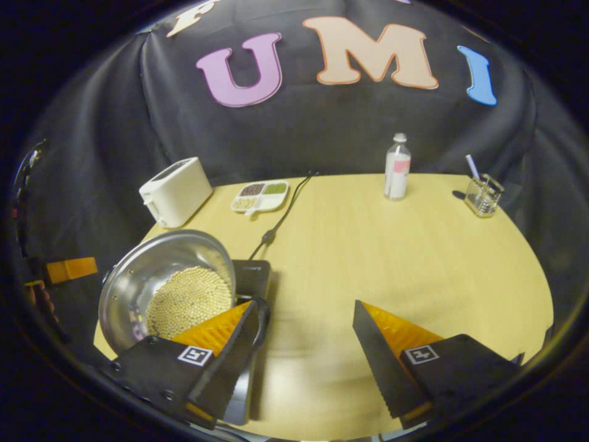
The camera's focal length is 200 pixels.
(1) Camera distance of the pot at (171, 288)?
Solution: It's roughly 11.2 in from the lens.
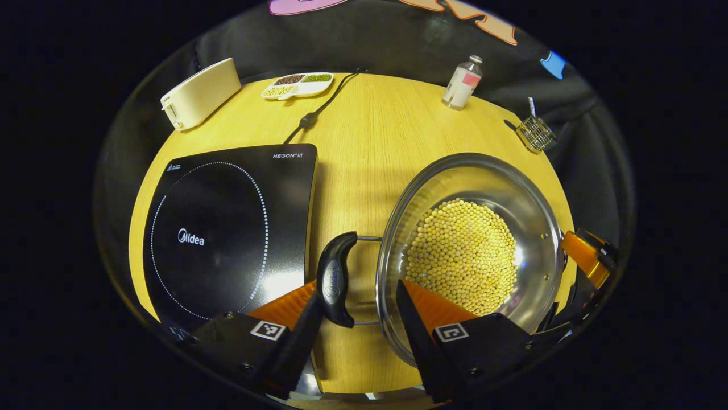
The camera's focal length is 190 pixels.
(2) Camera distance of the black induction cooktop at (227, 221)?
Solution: It's roughly 5.5 in from the lens.
